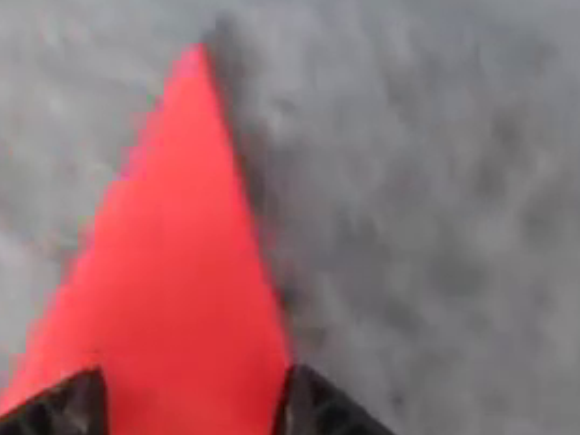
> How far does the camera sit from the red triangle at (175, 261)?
12.2 cm.
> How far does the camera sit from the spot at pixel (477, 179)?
12.1 cm.
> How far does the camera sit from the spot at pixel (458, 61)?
11.7 cm.
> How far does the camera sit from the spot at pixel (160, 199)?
12.0 cm.
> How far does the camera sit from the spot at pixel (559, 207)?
12.3 cm.
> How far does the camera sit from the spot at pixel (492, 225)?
12.3 cm.
